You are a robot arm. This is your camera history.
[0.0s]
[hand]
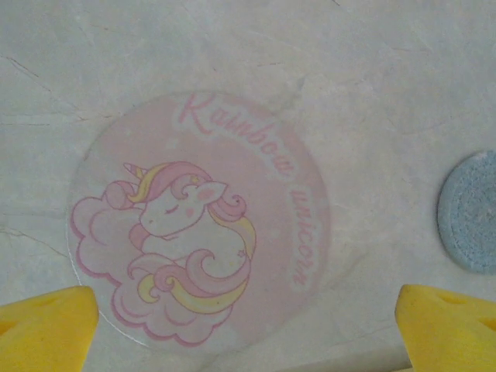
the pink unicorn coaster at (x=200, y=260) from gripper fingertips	0.121 m
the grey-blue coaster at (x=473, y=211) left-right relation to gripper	Right
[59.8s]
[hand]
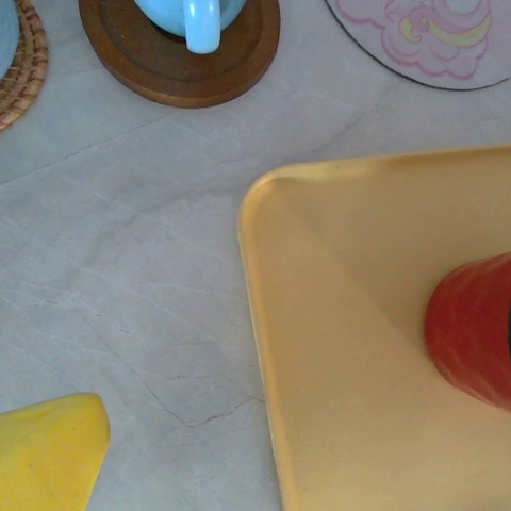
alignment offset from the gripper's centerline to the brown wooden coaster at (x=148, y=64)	Left: 0.090 m, then up: 0.067 m
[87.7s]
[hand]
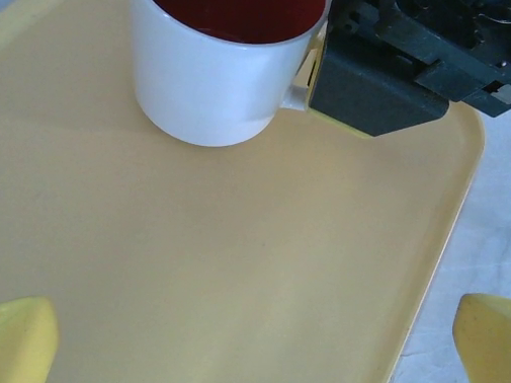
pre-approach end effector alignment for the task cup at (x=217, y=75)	Left: 0.014 m, then up: 0.037 m
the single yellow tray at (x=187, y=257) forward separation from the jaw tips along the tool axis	0.090 m
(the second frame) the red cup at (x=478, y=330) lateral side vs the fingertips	Right
